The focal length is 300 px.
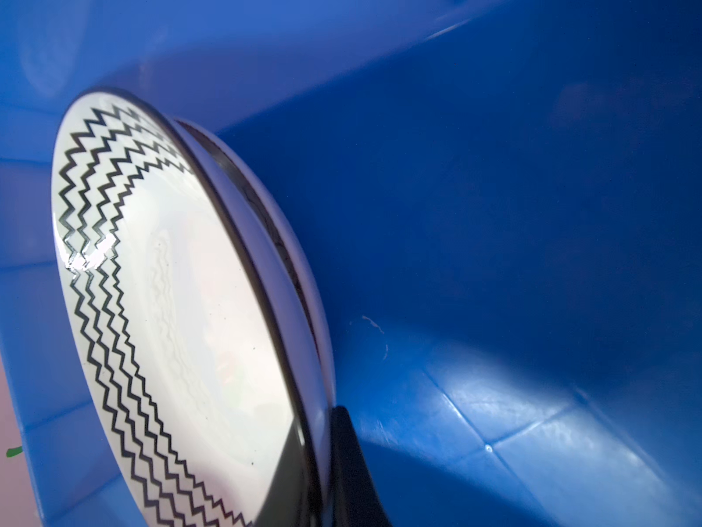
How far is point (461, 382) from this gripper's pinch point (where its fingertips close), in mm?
54

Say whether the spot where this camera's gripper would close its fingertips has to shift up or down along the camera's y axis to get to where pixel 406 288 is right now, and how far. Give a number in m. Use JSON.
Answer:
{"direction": "up", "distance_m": 0.039}

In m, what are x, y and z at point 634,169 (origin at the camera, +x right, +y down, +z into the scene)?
(0.070, -0.022, 0.081)

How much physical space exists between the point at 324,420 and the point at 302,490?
0.017 metres

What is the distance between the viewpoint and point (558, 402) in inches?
3.92

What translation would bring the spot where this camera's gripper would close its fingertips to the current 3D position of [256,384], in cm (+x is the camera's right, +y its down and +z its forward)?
(-3.9, 1.0, 5.4)

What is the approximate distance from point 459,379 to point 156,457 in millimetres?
188

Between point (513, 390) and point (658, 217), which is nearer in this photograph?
point (658, 217)

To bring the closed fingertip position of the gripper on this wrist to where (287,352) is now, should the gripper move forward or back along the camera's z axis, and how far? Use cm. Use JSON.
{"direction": "back", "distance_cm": 2.9}

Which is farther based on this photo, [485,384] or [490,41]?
[485,384]

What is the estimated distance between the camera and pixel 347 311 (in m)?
0.135

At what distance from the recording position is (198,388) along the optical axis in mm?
180

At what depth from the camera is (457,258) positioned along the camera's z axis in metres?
0.107

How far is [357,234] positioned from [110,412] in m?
0.197

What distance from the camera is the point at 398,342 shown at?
0.410 feet

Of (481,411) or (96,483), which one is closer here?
(481,411)

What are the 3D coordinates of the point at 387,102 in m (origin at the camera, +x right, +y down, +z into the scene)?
(0.013, -0.054, 0.107)

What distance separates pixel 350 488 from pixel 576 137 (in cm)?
9.9

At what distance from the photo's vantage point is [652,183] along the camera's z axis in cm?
8.0

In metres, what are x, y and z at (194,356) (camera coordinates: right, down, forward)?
(-0.099, 0.054, 0.178)

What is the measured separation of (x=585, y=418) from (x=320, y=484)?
0.082 m

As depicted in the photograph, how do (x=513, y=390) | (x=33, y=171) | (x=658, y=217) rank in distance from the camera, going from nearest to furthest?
(x=658, y=217), (x=513, y=390), (x=33, y=171)

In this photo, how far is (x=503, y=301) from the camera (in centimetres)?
10.2

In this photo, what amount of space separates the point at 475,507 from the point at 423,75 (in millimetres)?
149

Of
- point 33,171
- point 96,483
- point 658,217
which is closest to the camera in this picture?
point 658,217

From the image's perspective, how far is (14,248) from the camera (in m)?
0.166

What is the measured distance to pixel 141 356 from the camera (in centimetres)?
18.9
